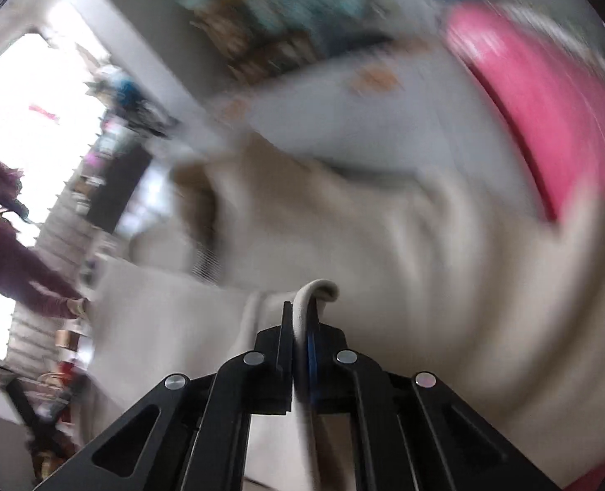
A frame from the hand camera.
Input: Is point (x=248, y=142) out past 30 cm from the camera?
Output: No
